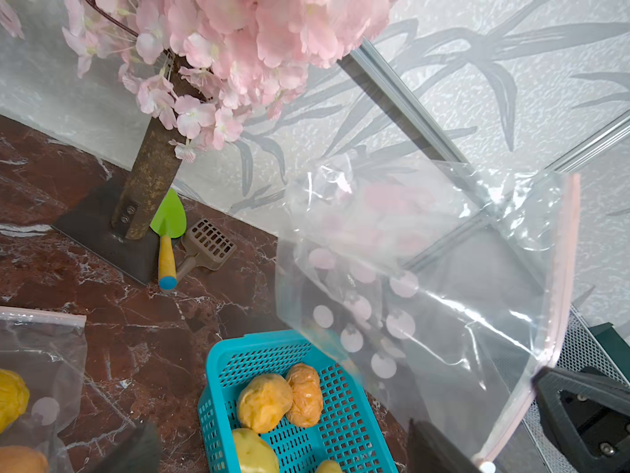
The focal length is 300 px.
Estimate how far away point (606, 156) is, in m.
0.70
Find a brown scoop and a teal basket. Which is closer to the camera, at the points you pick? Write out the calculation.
Brown scoop: pixel (209, 247), depth ≈ 54.9 cm
Teal basket: pixel (346, 439), depth ≈ 47.2 cm
Compare the depths: 47.2 < 54.9
Closer to the camera: teal basket
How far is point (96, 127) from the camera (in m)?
0.52
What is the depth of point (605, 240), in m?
0.66
